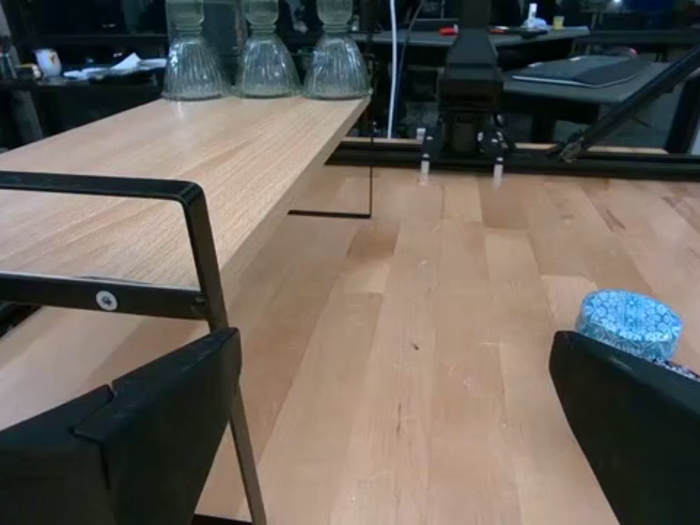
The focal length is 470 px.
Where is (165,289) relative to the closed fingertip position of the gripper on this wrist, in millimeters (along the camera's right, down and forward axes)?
(-62, -13, 23)

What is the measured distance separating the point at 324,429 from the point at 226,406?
8.19 inches

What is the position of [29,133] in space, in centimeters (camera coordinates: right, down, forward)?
(-157.7, -63.5, 230.8)

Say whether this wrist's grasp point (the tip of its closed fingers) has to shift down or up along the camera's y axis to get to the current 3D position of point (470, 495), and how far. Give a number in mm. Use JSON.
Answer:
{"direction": "down", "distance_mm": 106}

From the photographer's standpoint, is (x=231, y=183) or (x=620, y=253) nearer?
(x=231, y=183)

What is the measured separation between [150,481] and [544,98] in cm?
117.3

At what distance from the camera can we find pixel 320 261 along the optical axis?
0.48 meters

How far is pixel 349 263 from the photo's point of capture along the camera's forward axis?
47.8 centimetres

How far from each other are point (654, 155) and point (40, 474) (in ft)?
2.86

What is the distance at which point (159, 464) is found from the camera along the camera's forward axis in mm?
72

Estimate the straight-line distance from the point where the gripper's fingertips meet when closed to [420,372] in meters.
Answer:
0.24

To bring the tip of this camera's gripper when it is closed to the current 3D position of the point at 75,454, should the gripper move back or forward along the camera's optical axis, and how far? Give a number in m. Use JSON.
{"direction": "back", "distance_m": 0.055}

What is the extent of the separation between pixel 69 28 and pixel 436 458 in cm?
297.9

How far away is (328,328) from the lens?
0.38m

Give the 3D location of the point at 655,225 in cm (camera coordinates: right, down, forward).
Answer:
(36.4, -4.4, 55.9)

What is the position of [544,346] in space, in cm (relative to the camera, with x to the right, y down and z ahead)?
(15.0, 6.5, 36.1)

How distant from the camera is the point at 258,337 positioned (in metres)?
0.37

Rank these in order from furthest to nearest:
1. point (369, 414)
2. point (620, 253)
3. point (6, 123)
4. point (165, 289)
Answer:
point (6, 123) > point (620, 253) > point (369, 414) > point (165, 289)

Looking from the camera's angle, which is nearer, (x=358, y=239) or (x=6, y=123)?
(x=358, y=239)

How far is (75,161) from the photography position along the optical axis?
0.29 metres

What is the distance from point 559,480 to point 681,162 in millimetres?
649

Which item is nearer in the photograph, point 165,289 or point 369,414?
point 165,289

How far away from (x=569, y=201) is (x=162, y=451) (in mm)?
646

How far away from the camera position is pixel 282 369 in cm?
33.9

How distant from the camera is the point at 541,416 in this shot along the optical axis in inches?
11.80

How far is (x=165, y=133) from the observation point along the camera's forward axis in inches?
13.90

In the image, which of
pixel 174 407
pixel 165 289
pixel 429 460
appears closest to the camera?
pixel 174 407
